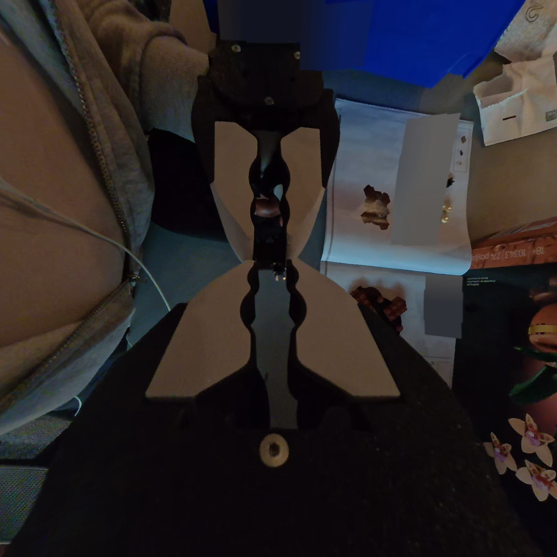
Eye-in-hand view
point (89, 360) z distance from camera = 18.6 centimetres
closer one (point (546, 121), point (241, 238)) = point (241, 238)
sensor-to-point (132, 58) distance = 20.1 centimetres
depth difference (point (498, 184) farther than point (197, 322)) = 22.8 centimetres
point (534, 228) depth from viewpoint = 25.3 centimetres
